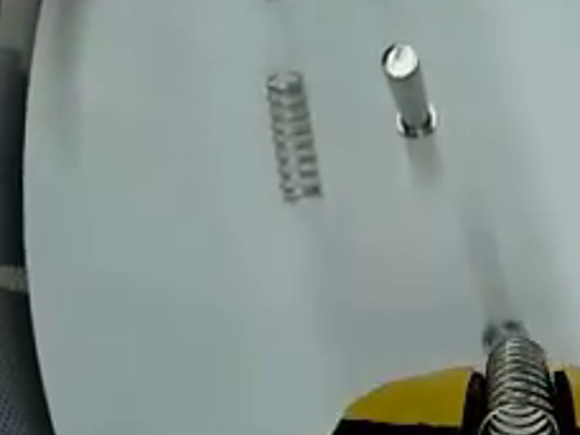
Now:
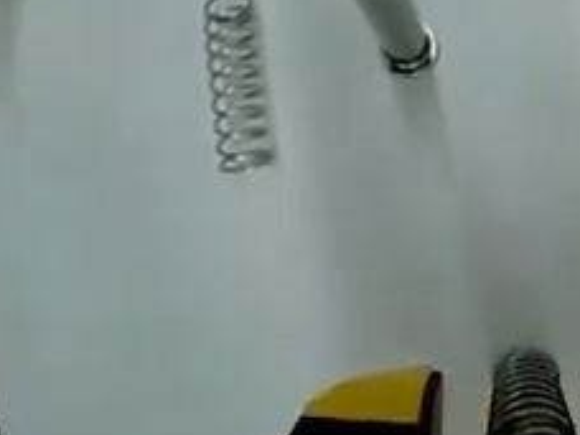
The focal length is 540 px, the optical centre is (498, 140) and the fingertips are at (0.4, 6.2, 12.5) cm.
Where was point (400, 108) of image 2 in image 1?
[411, 161]
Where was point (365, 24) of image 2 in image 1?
[393, 103]
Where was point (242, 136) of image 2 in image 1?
[298, 176]
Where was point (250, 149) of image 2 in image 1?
[304, 185]
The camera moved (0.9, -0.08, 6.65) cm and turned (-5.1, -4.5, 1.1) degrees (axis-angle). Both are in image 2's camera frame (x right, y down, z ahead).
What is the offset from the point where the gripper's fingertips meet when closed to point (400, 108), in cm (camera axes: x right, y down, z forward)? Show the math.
Same point in image 1: (411, 161)
Lens distortion: small
Without the rotation = (411, 161) rotated by (5.1, 4.5, -1.1) degrees = (454, 114)
Disparity in x = 454 - 400 = 54 px
Pixels from centre = 454 - 498 = -44 px
Depth = (focal length × move right - pixels from centre × move ahead) / disparity = (540 × 0.9 - (-44) × 6.65) / 54 = (486 - (-292.6)) / 54 = 778.6 / 54 = 14.4 cm
Right of the camera = (x - centre x) × depth / focal length = (400 - 498) × 14.4 / 540 = -2.6 cm
Down from the camera = (y - centre y) × depth / focal length = (108 - 140) × 14.4 / 540 = -0.9 cm
Offset = (right, down, depth) - fingertips = (-2.6, -0.9, 14.4) - (0.4, 6.2, 12.5) = (-3.0, -7.1, 1.9) cm
Between the fingers? no
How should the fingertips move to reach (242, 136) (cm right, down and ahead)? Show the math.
Same point in image 1: (298, 176)
Lens distortion: large, but it mostly cancels out here
Without the rotation = (298, 176) rotated by (5.1, 4.5, -1.1) degrees = (346, 131)
Disparity in x = 346 - 242 = 104 px
Pixels from centre = 346 - 498 = -152 px
Depth = (focal length × move right - pixels from centre × move ahead) / disparity = (540 × 0.9 - (-152) × 6.65) / 104 = (486 - (-1010.8)) / 104 = 1496.8 / 104 = 14.4 cm
Right of the camera ≈ -7.4 cm
Down from the camera ≈ -0.1 cm
Offset = (right, down, depth) - fingertips = (-7.4, -0.1, 14.4) - (0.4, 6.2, 12.5) = (-7.8, -6.3, 1.9) cm
Between the fingers? no
